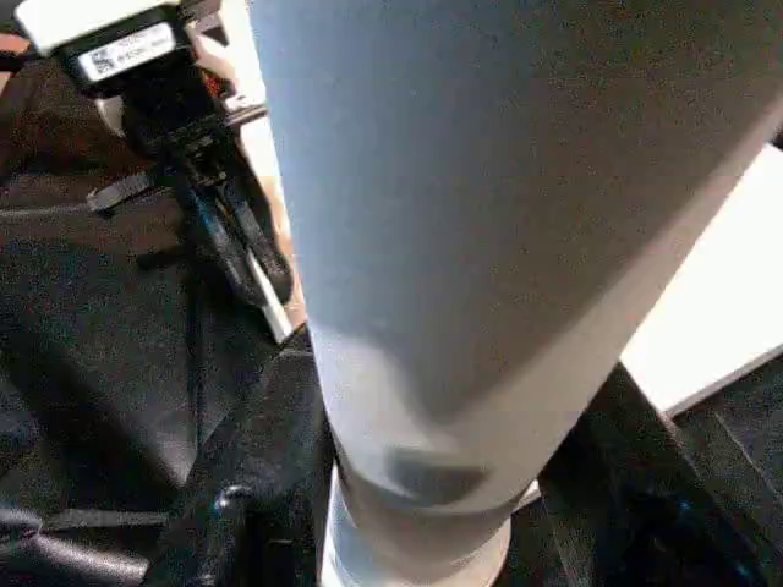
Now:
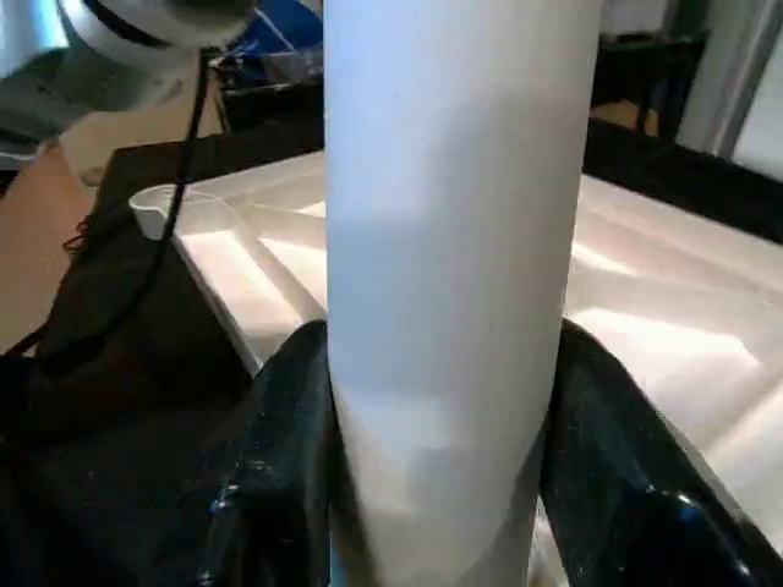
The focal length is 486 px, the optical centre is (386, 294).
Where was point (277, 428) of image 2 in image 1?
on the gripper
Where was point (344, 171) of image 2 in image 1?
moved
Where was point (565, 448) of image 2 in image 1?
on the gripper
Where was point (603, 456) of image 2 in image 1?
on the gripper
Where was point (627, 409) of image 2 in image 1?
on the gripper
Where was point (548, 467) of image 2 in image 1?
on the gripper
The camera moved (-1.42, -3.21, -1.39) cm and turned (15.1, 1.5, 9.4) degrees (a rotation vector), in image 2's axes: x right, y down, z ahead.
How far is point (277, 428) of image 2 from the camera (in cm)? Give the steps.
Same point in image 1: it moves with the camera, so can't triangulate
Estimated depth ≈ 6.8 cm
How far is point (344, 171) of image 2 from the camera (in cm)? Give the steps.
Same point in image 1: it moved, so can't triangulate
Estimated depth ≈ 7.2 cm
